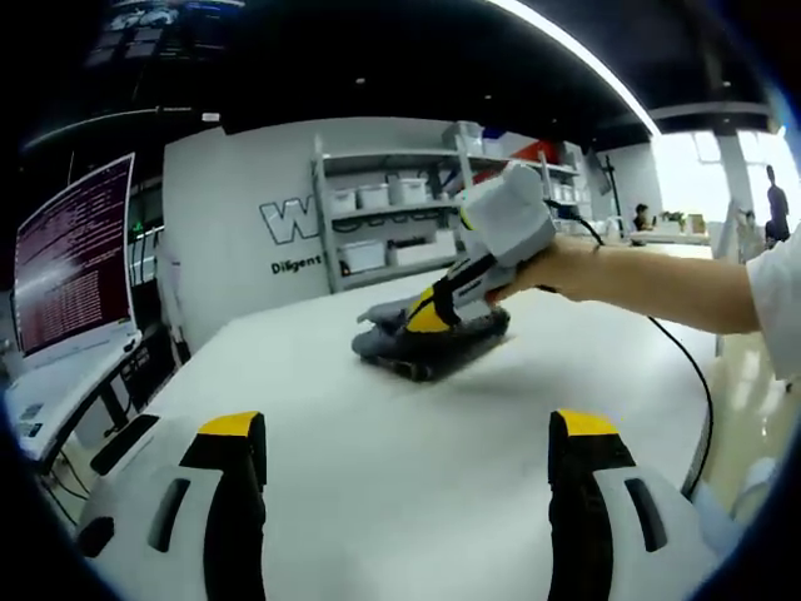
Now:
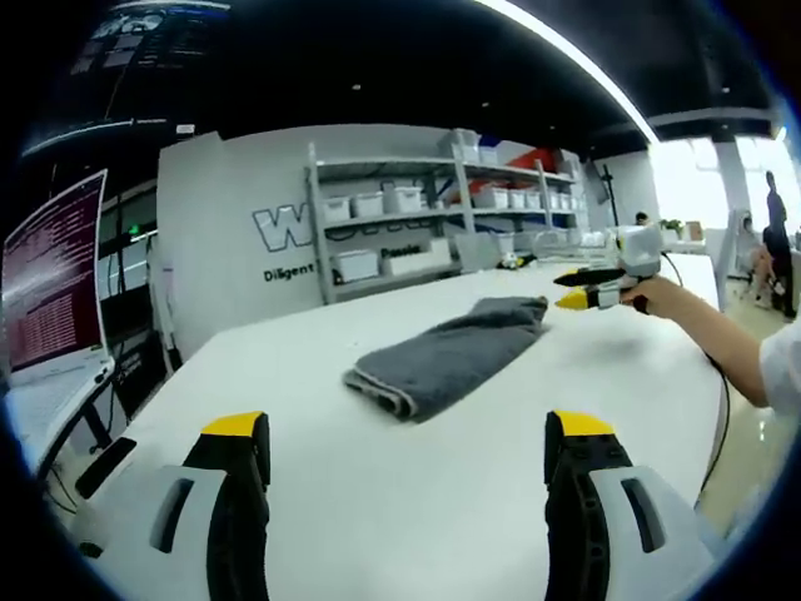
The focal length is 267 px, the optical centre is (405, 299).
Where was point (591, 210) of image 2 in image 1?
[594, 202]
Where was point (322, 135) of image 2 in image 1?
[327, 129]
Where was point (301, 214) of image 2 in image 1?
[307, 207]
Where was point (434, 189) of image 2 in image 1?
[439, 181]
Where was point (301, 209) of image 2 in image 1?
[307, 202]
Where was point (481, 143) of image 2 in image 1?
[484, 135]
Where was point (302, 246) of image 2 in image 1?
[309, 238]
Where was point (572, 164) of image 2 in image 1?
[575, 156]
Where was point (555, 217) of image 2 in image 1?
[558, 208]
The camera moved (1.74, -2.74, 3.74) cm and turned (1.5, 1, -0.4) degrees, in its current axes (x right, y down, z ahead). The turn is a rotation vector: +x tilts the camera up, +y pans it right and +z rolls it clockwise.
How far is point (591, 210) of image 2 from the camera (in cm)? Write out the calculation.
In image 1: (594, 202)
Lens distortion: too large to triangulate
Depth by eye: about 422.0 cm
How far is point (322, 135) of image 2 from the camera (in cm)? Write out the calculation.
In image 1: (327, 129)
Lens distortion: too large to triangulate
Depth by eye: about 249.1 cm
